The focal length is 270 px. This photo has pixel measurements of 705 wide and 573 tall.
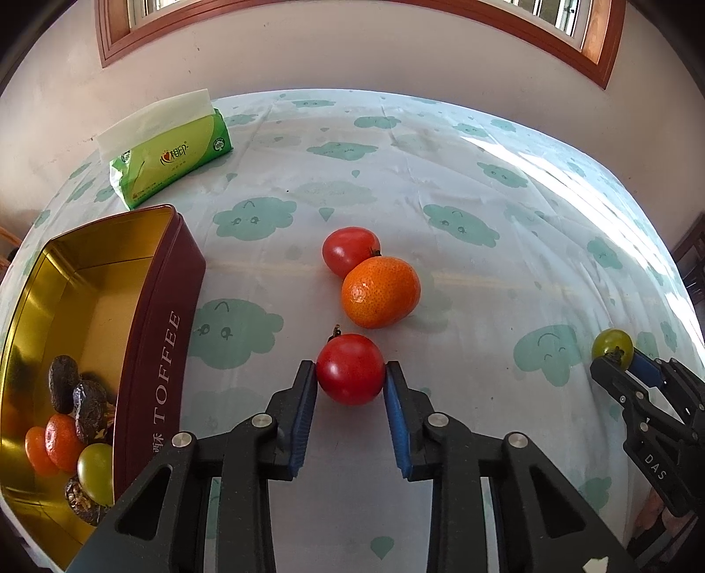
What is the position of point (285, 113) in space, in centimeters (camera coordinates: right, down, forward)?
(-9.2, -26.4, 31.2)

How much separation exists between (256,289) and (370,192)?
0.123 meters

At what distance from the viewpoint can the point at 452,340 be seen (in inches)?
5.87

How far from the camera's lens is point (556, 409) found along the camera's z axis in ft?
0.412

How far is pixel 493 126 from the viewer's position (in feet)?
1.165

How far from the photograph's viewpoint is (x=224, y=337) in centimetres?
14.3

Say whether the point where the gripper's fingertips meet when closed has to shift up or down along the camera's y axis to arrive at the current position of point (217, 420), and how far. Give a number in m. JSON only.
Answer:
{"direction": "down", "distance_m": 0.028}

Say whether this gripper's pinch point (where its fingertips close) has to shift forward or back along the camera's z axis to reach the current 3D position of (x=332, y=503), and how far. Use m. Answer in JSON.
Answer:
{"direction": "back", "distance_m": 0.029}

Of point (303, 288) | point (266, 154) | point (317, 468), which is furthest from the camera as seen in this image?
point (266, 154)

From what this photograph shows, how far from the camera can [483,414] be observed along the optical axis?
12.6 cm

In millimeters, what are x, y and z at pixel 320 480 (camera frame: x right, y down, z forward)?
(-14, 85, 108)

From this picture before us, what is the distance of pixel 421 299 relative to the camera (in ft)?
0.533

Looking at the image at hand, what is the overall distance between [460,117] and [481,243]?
0.314 m

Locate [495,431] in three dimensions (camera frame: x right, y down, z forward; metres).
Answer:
(0.080, 0.072, 0.121)

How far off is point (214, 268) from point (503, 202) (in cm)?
25.9

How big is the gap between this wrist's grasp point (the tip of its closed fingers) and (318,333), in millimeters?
29

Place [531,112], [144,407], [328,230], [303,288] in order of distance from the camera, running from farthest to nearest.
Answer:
[531,112]
[328,230]
[303,288]
[144,407]

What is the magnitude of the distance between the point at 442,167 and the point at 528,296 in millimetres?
160

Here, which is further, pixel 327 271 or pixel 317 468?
pixel 327 271

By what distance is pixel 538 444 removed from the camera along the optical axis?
115 mm

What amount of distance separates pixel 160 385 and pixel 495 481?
143 mm

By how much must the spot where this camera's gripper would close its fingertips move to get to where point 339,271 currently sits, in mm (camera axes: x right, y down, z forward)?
(-6, -51, 26)

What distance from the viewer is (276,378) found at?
13.3 centimetres

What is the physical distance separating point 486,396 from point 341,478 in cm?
8.9

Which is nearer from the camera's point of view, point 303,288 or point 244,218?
point 303,288

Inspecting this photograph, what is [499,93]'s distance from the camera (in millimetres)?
492
